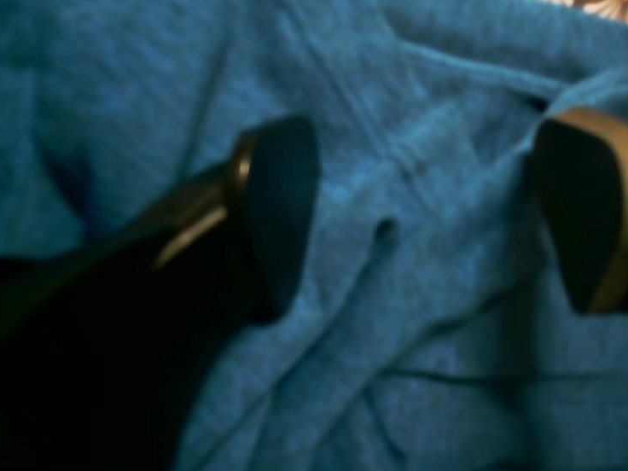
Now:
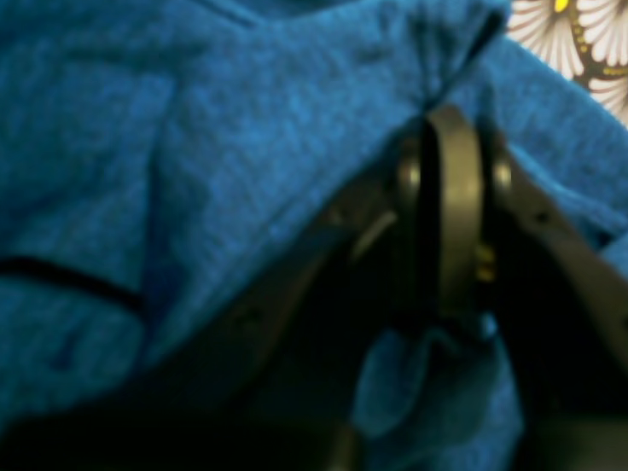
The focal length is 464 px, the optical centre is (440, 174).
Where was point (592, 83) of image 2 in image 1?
out of view
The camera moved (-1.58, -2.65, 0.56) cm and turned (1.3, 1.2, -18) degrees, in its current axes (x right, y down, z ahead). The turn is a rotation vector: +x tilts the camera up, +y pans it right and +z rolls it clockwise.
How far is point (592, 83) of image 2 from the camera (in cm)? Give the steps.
Match in image 1: out of view, so can't triangulate
Depth: about 13.8 cm
